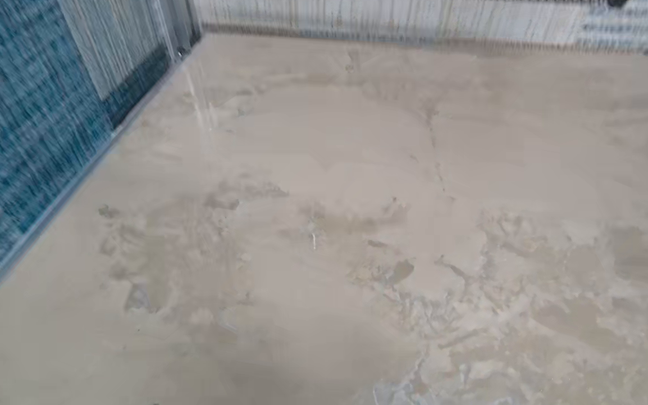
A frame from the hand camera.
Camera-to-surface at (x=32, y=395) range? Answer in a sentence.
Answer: The surface at (x=32, y=395) has a depth from the camera of 6.8 inches.
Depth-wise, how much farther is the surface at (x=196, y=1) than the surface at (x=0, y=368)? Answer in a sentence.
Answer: Behind the surface at (x=0, y=368), at a greater camera distance, sits the surface at (x=196, y=1), by 10.6 inches.
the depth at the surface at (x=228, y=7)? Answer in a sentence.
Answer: Relative to the camera, the surface at (x=228, y=7) sits at a depth of 17.6 inches.
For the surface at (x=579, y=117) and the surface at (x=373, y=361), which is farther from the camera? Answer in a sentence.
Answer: When the surface at (x=579, y=117) and the surface at (x=373, y=361) are compared by camera distance, the farther is the surface at (x=579, y=117).
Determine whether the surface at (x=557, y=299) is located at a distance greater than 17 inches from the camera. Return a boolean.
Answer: false
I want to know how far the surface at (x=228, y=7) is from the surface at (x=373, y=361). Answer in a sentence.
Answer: A straight line from the surface at (x=228, y=7) to the surface at (x=373, y=361) would be 16.2 inches long.
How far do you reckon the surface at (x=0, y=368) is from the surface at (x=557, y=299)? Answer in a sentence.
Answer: The real-world distance between the surface at (x=0, y=368) and the surface at (x=557, y=299) is approximately 11.8 inches.
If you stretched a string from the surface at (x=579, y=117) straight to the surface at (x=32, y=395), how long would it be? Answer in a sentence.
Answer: The segment joining the surface at (x=579, y=117) and the surface at (x=32, y=395) has a length of 16.1 inches.
